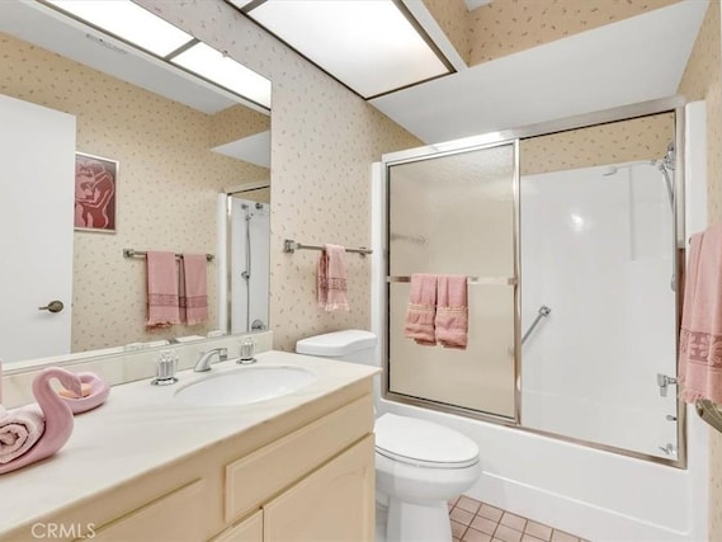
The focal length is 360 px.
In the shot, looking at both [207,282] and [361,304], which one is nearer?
[207,282]

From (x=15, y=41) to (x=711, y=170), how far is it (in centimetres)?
216

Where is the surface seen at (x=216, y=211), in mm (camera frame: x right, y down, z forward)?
(-532, -219, 1331)

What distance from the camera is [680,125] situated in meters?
1.42

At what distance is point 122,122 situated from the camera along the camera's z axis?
108 centimetres

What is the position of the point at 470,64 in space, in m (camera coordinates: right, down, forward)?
(0.55, -1.04, 1.84)

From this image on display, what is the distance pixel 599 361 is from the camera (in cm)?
235

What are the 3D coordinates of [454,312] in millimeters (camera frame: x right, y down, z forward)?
(469, 210, 1824)

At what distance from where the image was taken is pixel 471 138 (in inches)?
73.1

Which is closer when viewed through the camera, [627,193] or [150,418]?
[150,418]

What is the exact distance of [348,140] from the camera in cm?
203

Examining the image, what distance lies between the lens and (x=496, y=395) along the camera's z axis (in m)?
2.13

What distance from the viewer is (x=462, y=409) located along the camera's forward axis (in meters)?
1.95

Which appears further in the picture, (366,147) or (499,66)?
(366,147)

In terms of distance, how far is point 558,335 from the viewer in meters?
2.47

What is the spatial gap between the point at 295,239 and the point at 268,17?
912 mm

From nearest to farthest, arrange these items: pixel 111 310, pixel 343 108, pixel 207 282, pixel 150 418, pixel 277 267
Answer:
pixel 150 418 < pixel 111 310 < pixel 207 282 < pixel 277 267 < pixel 343 108

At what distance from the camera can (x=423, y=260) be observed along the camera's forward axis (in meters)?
2.16

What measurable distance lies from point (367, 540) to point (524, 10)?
2245 millimetres

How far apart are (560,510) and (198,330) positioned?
172cm

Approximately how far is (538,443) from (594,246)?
137 centimetres

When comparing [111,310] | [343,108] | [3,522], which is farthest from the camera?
[343,108]

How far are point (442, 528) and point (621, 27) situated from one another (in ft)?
7.06
